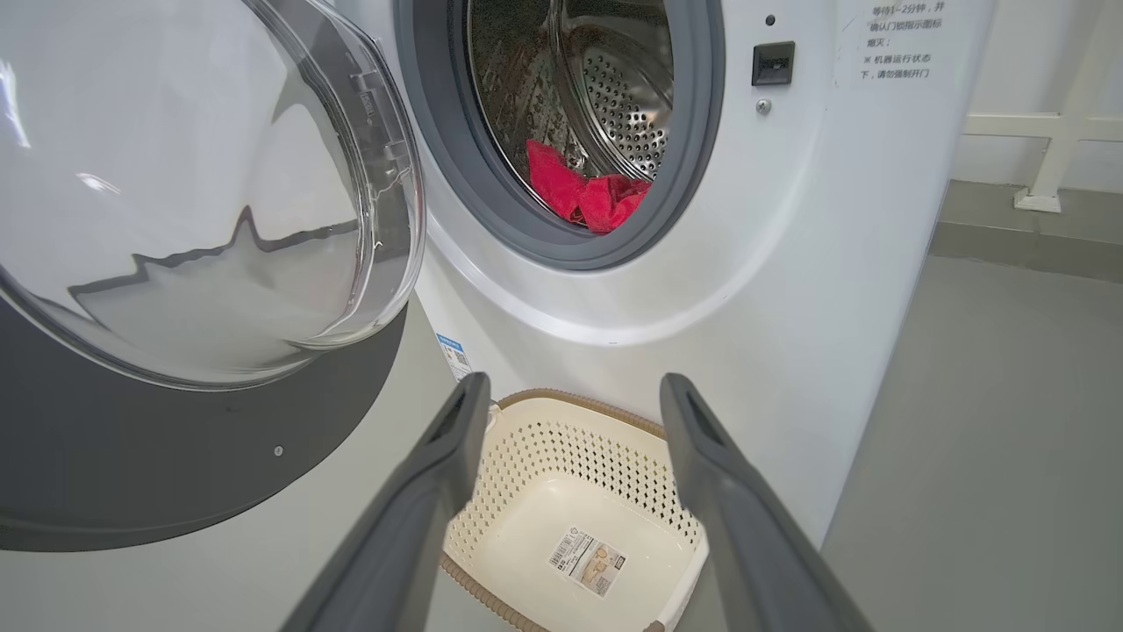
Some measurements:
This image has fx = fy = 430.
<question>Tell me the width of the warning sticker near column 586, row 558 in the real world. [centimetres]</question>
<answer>Best guess: 5 cm.</answer>
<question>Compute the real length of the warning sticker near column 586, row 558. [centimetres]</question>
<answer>7 cm end to end.</answer>
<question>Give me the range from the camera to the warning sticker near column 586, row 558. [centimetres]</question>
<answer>It's about 48 cm away.</answer>
